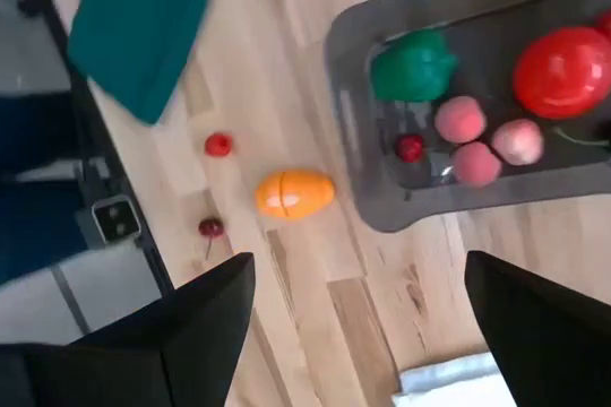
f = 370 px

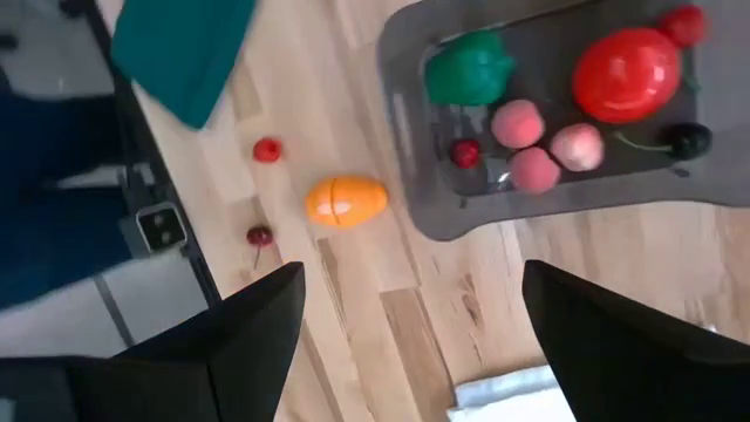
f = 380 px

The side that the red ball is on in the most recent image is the right.
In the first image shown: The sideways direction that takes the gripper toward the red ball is right.
